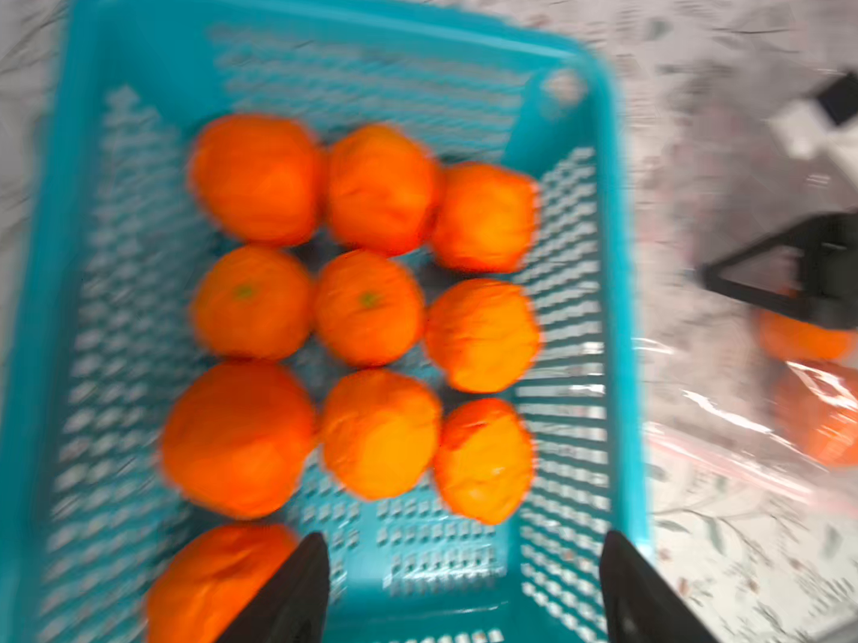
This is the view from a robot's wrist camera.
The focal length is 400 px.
A gripper closing on the orange at (368, 299) needs an opening of about 0.061 m.
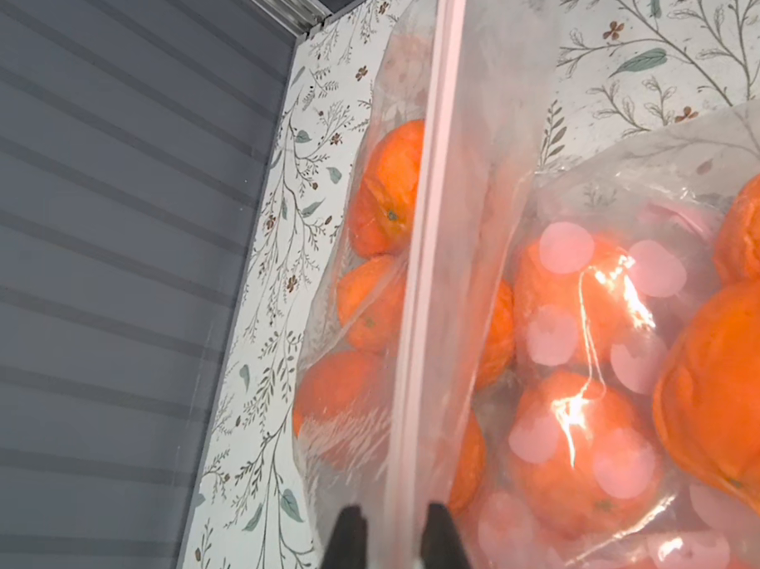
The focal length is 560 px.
A gripper closing on the wrinkled orange at (581, 450) needs an opening of about 0.054 m.
